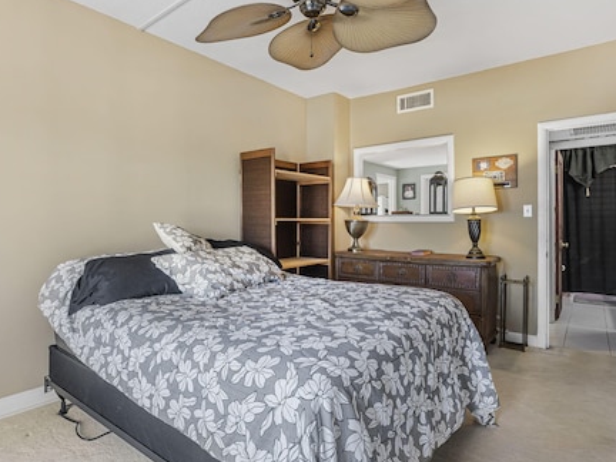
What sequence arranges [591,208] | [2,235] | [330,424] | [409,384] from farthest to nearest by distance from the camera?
[591,208] → [2,235] → [409,384] → [330,424]

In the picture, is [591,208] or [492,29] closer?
[492,29]

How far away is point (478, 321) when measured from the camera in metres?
3.55

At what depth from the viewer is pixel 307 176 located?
414 cm

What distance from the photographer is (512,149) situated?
3.93 meters

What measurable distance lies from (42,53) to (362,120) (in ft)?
10.7

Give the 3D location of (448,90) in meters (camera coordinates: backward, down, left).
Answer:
(-4.24, -1.43, -1.42)

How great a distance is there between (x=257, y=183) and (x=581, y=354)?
3.20 metres

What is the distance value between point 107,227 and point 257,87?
214cm

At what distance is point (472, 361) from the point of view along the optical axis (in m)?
2.31

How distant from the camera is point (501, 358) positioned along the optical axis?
352cm

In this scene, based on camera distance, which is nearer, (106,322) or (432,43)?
(106,322)

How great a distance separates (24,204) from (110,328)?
1139 millimetres

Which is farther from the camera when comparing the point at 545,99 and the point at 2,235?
the point at 545,99

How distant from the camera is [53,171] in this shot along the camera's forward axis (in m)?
2.56

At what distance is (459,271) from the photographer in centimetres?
367

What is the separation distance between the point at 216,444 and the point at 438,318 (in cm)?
120

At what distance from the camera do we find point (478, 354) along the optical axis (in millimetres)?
2306

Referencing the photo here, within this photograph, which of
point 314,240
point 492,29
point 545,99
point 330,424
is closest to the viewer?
point 330,424

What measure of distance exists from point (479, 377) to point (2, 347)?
277 cm

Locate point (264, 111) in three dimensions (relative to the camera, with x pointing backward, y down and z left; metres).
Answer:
(-4.23, -1.24, 0.46)

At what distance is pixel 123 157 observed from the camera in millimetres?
2952

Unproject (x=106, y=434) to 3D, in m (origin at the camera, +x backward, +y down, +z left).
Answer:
(-2.16, 1.10, 1.09)
